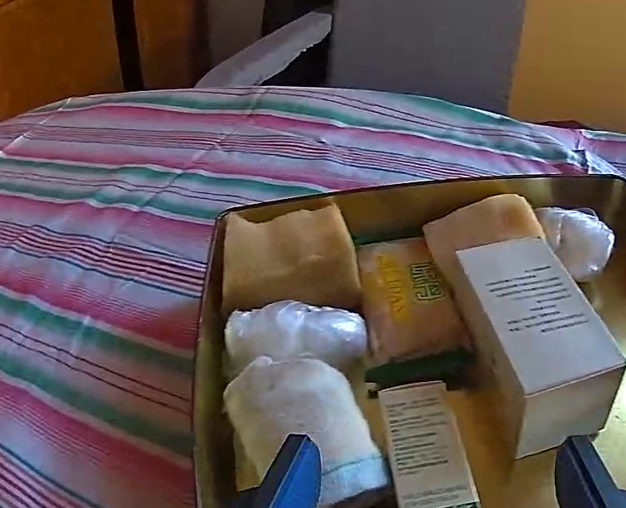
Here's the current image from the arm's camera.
Looking at this photo, what's the depth of the spot at (x=579, y=79)? Use a full sentence.
Seen from the camera, the spot at (x=579, y=79) lies at a depth of 33.0 in.
Looking at this photo, what's the depth of the spot at (x=269, y=429)? Use a full sentence.
Seen from the camera, the spot at (x=269, y=429) lies at a depth of 7.8 in.
Looking at this photo, what's the depth of the spot at (x=342, y=345)? Use a full sentence.
Seen from the camera, the spot at (x=342, y=345) lies at a depth of 9.9 in.
